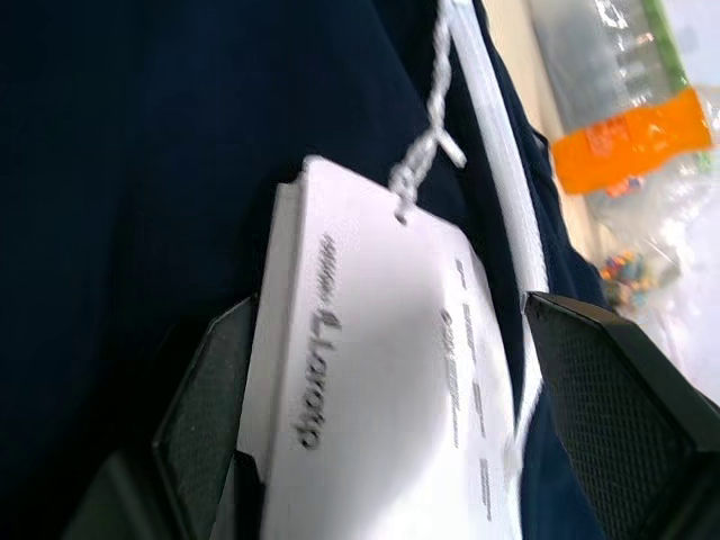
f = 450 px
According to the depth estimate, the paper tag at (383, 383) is 9.2 cm from the camera.
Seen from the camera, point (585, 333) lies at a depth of 7.8 cm.
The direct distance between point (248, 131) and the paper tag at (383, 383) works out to 6.3 cm.
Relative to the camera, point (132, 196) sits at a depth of 8.1 cm.
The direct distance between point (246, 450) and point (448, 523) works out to 5.1 cm.
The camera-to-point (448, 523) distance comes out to 9.8 cm.
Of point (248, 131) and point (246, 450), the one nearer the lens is point (246, 450).
